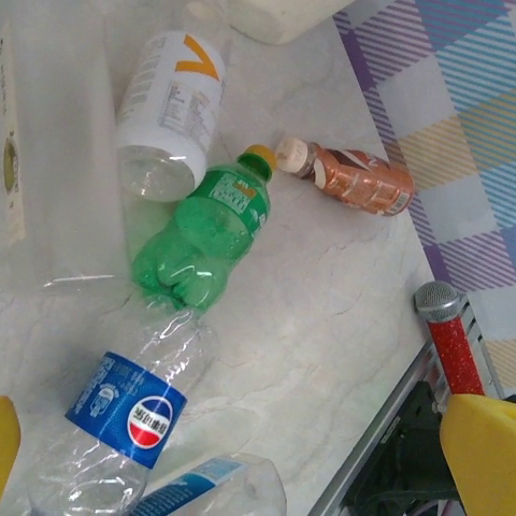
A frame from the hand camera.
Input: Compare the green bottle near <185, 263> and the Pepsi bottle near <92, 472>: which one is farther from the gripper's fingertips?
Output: the green bottle
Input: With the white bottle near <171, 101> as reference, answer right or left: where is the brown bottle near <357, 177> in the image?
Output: right
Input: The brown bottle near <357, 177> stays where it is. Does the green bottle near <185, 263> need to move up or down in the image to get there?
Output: up
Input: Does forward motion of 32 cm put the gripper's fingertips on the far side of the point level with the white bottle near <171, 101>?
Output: yep
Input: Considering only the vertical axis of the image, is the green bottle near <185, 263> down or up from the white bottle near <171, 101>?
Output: down
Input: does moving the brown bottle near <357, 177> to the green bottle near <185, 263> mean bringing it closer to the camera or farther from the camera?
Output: closer
